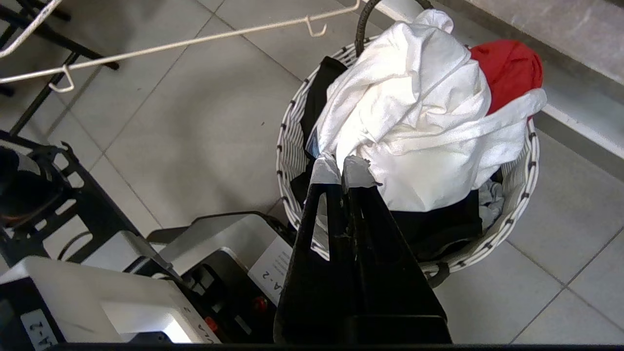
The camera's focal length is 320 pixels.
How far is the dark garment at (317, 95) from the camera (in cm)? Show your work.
Actual size ≈ 12.0 cm
Edge pixels: (301, 125), (337, 60)
Size in pixels = √((337 − 301)² + (125 − 60)²) = 74 px
Distance = focal length × actual size / size in pixels = 320 × 12.0 / 74 = 51.9 cm
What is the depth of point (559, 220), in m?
0.662
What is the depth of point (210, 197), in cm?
92.7
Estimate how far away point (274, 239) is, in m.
0.576
